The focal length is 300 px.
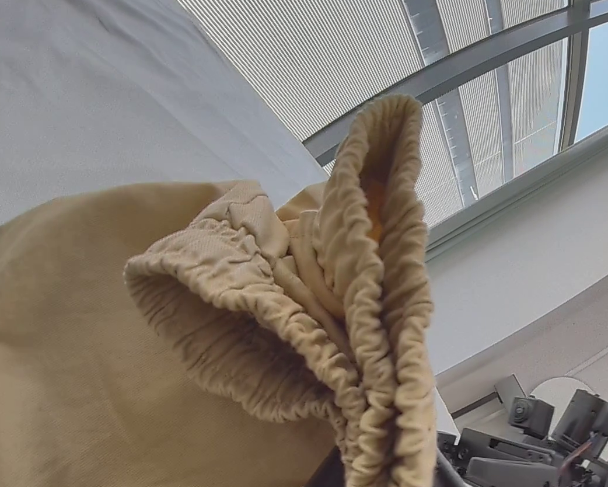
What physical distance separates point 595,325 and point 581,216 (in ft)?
3.33

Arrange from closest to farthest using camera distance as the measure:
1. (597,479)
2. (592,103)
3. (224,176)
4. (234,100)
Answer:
(597,479)
(224,176)
(234,100)
(592,103)

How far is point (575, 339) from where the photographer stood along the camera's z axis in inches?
67.59

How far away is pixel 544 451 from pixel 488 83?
1684 mm

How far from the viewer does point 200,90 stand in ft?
1.86

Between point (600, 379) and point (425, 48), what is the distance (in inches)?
106.60

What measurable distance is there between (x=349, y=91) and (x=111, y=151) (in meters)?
1.25

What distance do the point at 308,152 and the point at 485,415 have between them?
2223mm

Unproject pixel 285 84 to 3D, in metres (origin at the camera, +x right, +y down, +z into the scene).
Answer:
(-0.097, -0.660, 1.220)

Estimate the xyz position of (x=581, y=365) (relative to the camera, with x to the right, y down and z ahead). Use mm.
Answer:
(2182, 947, 1625)

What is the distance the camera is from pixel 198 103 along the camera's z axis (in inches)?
20.65

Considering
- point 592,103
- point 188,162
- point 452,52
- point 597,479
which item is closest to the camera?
point 597,479

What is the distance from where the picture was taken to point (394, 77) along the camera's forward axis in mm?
1293

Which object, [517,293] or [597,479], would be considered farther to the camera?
[517,293]

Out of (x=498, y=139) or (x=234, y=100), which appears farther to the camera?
(x=498, y=139)

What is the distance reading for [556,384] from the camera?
1.67 metres

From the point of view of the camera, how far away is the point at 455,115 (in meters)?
1.39

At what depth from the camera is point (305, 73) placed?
1.20 m

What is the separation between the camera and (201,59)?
0.67m

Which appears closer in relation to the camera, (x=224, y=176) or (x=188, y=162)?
(x=188, y=162)

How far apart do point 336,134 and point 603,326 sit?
254.1cm

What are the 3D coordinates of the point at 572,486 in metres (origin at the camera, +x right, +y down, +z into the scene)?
(0.228, 0.216, 0.144)

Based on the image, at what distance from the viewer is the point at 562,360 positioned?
172.4cm
